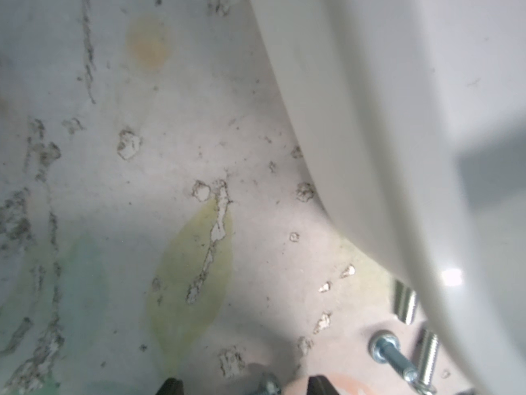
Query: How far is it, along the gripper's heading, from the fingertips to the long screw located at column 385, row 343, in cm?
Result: 1.1
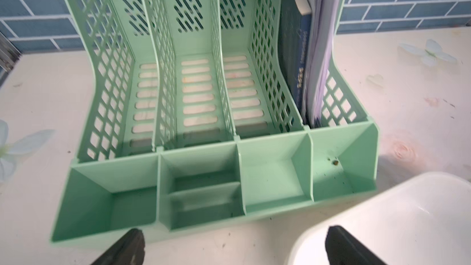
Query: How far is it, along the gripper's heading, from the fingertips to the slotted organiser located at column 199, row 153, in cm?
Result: 10.3
